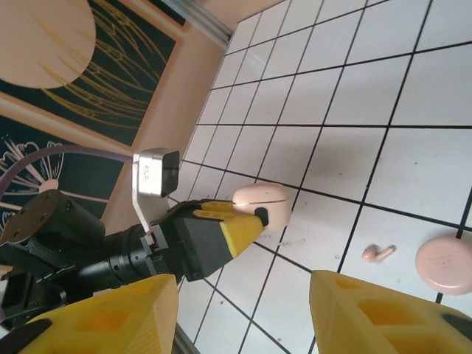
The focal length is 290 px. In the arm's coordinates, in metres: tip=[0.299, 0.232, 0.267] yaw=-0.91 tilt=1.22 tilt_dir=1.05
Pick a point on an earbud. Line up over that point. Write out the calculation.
Earbud: pixel (377, 254)
Where the gripper would land: (467, 340)
Offset right in the picture ≈ -0.048 m
Offset up in the picture ≈ 0.084 m
Picture right, in the arm's axes = (cos(yaw), sin(yaw)) = (cos(-0.91), sin(-0.91)) = (0.614, -0.790)
Picture up, in the arm's axes = (-sin(yaw), cos(yaw)) = (0.790, 0.614)
Move = offset right × picture right + offset up × picture up = -0.048 × (0.614, -0.790) + 0.084 × (0.790, 0.614) = (0.037, 0.089) m
Target = tip + move = (0.299, 0.232) + (0.037, 0.089) = (0.336, 0.321) m
Length of the move = √(0.037² + 0.089²) = 0.096 m
Lined up already (within 0.02 m)? 0.096 ≥ 0.02, so no
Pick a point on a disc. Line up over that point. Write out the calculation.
Disc: pixel (445, 262)
Where the gripper would land: (467, 340)
Offset right in the picture ≈ 0.011 m, after correcting for the viewing angle (in raw pixels, the point is left of the landing spot)
Offset up in the picture ≈ 0.056 m
Picture right, in the arm's axes = (cos(yaw), sin(yaw)) = (cos(-0.91), sin(-0.91)) = (0.614, -0.790)
Picture up, in the arm's axes = (-sin(yaw), cos(yaw)) = (0.790, 0.614)
Move = offset right × picture right + offset up × picture up = 0.011 × (0.614, -0.790) + 0.056 × (0.790, 0.614) = (0.051, 0.026) m
Target = tip + move = (0.299, 0.232) + (0.051, 0.026) = (0.350, 0.258) m
Length of the move = √(0.051² + 0.026²) = 0.057 m
Lined up already (within 0.02 m)? 0.057 ≥ 0.02, so no
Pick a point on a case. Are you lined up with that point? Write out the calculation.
Case: pixel (262, 203)
Where the gripper would land: (467, 340)
Offset right in the picture ≈ -0.081 m
Offset up in the picture ≈ 0.105 m
Picture right, in the arm's axes = (cos(yaw), sin(yaw)) = (cos(-0.91), sin(-0.91)) = (0.614, -0.790)
Picture up, in the arm's axes = (-sin(yaw), cos(yaw)) = (0.790, 0.614)
Move = offset right × picture right + offset up × picture up = -0.081 × (0.614, -0.790) + 0.105 × (0.790, 0.614) = (0.033, 0.128) m
Target = tip + move = (0.299, 0.232) + (0.033, 0.128) = (0.332, 0.360) m
Length of the move = √(0.033² + 0.128²) = 0.132 m
Lined up (within 0.02 m)? 0.132 ≥ 0.02, so no
